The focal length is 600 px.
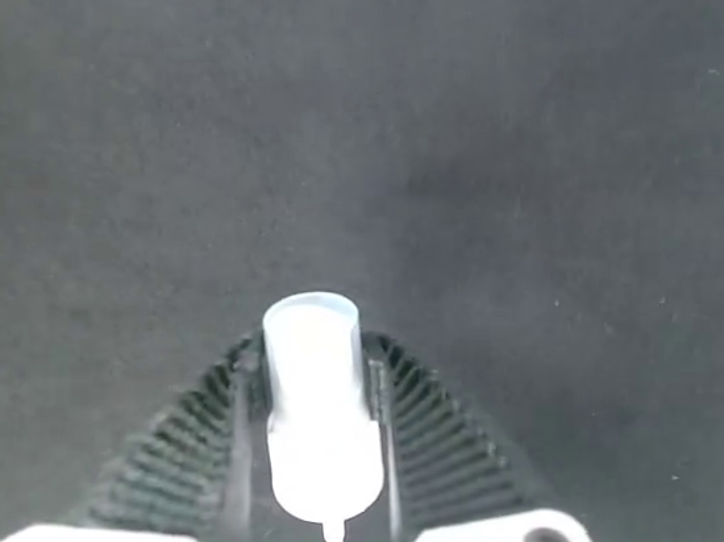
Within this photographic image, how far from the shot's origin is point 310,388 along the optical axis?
0.12 m

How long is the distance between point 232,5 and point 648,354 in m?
0.17

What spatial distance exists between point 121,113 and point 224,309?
0.06 m

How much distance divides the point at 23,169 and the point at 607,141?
17.0 cm

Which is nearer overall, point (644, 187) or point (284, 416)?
point (284, 416)

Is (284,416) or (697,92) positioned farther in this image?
(697,92)

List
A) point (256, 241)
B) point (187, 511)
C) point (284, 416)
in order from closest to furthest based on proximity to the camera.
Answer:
1. point (187, 511)
2. point (284, 416)
3. point (256, 241)

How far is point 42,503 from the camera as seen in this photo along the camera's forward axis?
18.3 cm

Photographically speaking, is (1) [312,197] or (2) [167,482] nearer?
(2) [167,482]

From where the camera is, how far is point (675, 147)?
18.7cm

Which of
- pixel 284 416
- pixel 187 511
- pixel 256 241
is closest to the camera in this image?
pixel 187 511

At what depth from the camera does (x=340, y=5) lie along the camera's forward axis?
168 mm

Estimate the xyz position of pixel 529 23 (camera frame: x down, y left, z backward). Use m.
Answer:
(-0.072, -0.048, -0.174)

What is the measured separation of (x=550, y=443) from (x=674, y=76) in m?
0.12

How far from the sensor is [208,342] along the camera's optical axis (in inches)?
7.05

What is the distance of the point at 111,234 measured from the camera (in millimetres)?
171

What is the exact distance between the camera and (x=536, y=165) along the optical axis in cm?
18.3

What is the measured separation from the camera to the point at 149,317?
176mm

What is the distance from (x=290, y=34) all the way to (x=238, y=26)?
1.4 centimetres

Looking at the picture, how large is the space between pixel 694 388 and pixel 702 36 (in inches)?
4.45

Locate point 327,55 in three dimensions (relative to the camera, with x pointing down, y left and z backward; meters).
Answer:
(-0.061, 0.010, -0.170)

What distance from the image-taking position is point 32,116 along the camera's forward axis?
163 mm

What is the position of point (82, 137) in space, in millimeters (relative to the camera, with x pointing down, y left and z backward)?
(-37, 77, -165)
